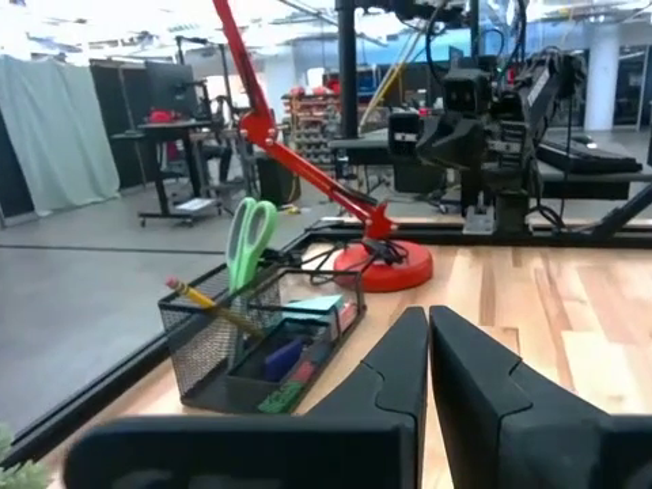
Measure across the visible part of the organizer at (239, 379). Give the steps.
Real size: about 14.2 cm
Edge pixels: (167, 339), (344, 339)
Apparent size = 344 - 167 = 177 px
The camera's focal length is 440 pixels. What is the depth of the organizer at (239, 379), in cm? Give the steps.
Distance = focal length * real size / apparent size = 440 * 14.2 / 177 = 35.3 cm
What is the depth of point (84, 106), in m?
3.953
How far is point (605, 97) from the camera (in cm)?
335.2
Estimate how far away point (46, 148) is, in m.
3.759
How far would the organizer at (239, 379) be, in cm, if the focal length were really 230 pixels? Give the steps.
Distance = focal length * real size / apparent size = 230 * 14.2 / 177 = 18.5 cm
